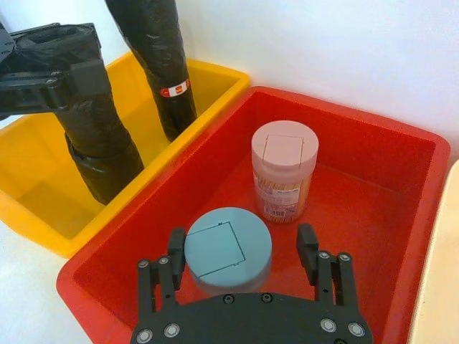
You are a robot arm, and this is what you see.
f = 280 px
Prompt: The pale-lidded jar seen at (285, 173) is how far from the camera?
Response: It's about 0.201 m away.

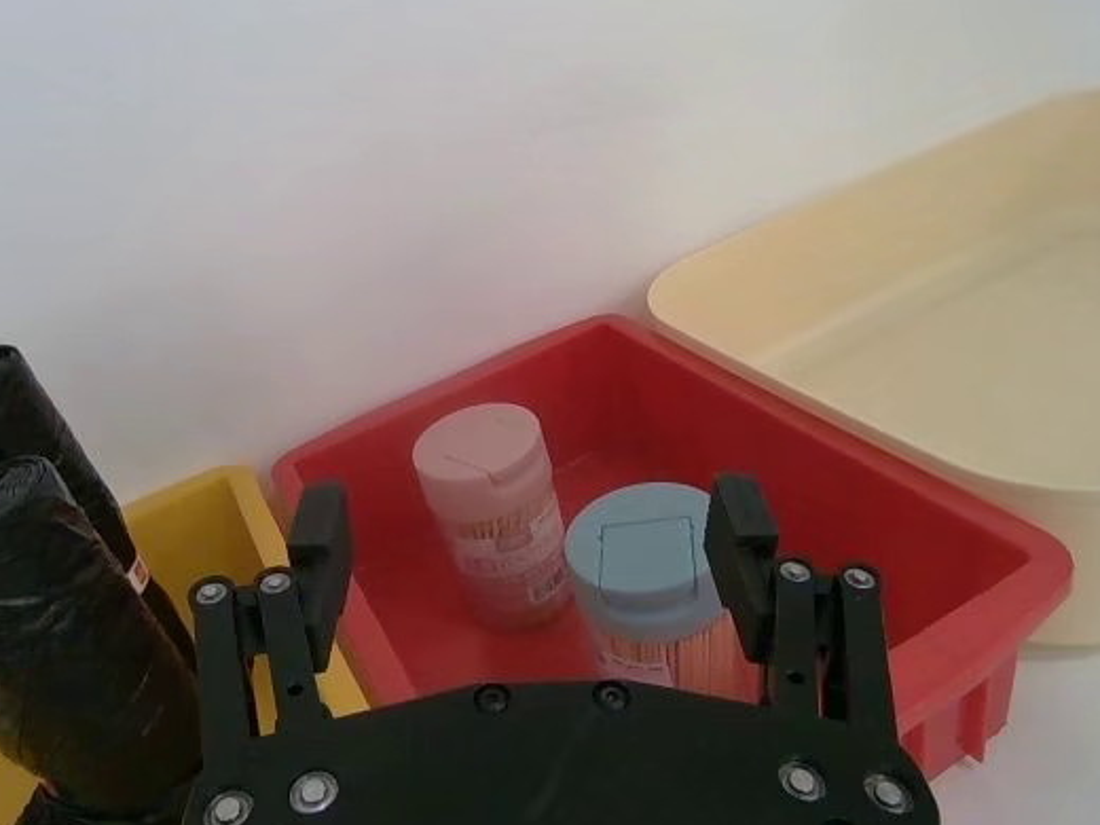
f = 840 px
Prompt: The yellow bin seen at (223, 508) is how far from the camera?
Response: It's about 0.364 m away.

